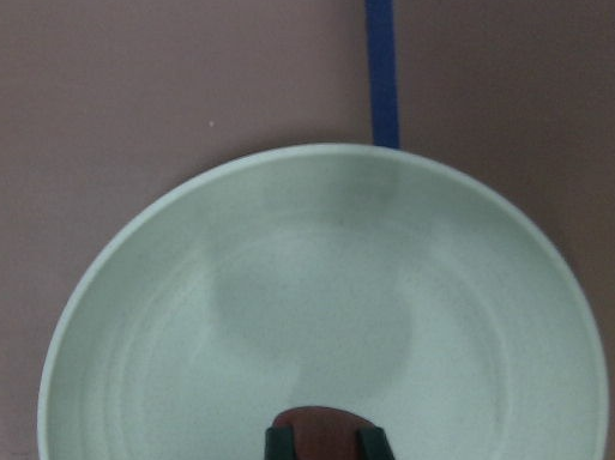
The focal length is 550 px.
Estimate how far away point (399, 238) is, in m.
0.205
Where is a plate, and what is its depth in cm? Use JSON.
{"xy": [362, 279], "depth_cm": 21.0}
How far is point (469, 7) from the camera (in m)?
0.199
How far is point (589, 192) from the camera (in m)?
0.211
